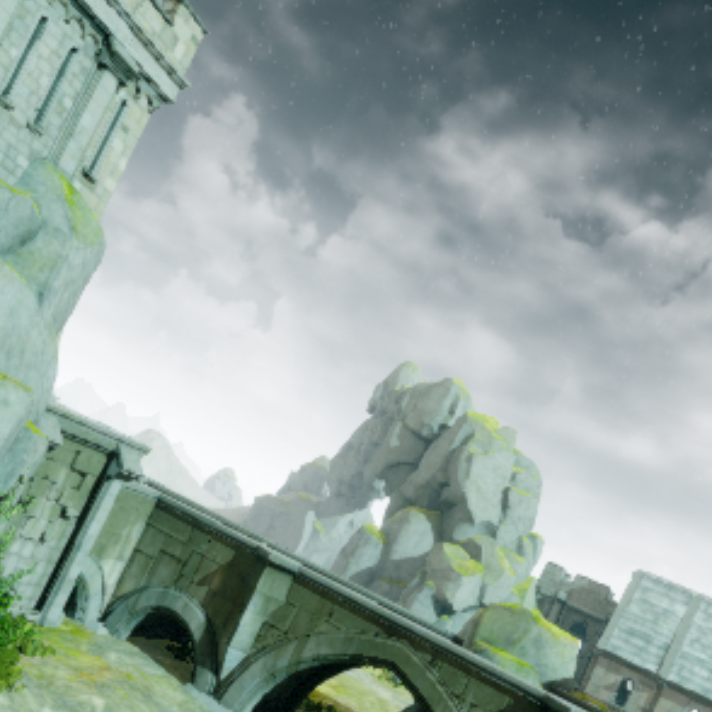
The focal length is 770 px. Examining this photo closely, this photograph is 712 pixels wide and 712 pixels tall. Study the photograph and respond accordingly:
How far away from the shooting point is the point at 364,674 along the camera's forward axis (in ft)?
125

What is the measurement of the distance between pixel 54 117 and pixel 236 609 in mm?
14379

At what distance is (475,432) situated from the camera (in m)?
57.6

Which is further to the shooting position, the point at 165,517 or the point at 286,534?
the point at 286,534

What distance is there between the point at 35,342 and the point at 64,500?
563 cm

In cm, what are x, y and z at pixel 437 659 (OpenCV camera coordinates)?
(216, 829, 2017)

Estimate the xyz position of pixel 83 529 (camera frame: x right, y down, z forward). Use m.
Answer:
(-8.11, 5.21, 22.01)

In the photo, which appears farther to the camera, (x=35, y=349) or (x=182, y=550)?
(x=182, y=550)

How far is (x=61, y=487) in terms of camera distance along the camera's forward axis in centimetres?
2121

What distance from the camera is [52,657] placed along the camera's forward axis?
1950 cm

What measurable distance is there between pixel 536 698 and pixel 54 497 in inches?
554

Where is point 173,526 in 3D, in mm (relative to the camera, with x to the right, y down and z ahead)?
(-6089, 5744, 24744)

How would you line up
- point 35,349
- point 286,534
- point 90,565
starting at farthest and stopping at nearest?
point 286,534
point 90,565
point 35,349

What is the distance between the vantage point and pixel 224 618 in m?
22.8

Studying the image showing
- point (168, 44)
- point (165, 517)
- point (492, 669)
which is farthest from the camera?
point (165, 517)

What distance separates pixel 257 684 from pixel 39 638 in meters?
6.36

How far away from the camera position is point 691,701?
4506 centimetres

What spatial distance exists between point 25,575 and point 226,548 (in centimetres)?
604

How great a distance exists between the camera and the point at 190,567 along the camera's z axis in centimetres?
2393

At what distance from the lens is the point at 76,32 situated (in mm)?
18941

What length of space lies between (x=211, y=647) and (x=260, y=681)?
1957mm

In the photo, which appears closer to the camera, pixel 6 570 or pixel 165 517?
pixel 6 570

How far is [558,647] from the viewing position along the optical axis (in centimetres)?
2264
